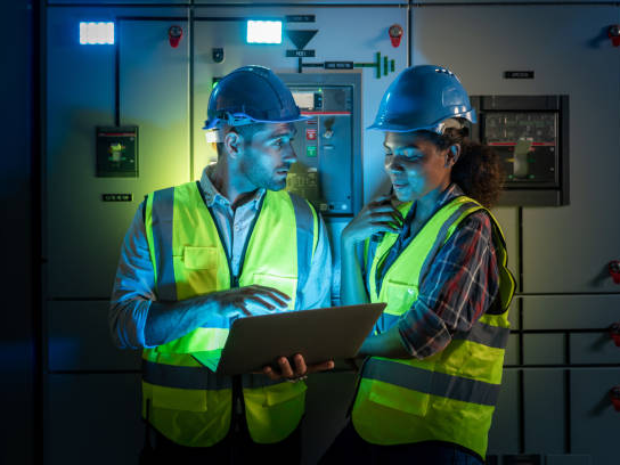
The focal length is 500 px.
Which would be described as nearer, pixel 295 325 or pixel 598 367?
pixel 295 325

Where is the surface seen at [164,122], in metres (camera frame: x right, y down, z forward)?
(-0.65, -0.49, 2.23)

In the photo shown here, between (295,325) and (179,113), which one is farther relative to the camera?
(179,113)

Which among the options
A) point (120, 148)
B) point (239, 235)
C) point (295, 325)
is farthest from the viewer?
point (120, 148)

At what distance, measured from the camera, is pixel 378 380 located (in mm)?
1617

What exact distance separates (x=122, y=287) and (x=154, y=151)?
2.71 ft

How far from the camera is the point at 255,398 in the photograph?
164cm

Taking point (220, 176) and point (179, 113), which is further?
point (179, 113)

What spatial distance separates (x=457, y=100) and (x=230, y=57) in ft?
3.51

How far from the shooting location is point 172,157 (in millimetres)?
2230

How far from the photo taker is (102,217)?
2.25m

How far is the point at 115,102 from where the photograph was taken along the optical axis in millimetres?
2221

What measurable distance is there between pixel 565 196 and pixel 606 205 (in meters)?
0.20

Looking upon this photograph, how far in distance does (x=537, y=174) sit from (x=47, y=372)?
2411 mm

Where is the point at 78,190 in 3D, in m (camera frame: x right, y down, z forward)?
(-1.05, -0.19, 2.24)

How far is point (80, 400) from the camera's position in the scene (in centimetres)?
225

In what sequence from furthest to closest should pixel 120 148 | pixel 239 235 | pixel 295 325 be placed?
pixel 120 148 → pixel 239 235 → pixel 295 325

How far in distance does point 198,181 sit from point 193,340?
1.83ft

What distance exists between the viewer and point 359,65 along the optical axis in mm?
2248

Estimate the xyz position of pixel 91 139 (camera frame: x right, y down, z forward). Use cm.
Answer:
(-98, -42, 223)

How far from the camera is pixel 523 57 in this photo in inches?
89.4

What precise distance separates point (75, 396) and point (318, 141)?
1.59m

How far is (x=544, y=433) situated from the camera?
229 centimetres
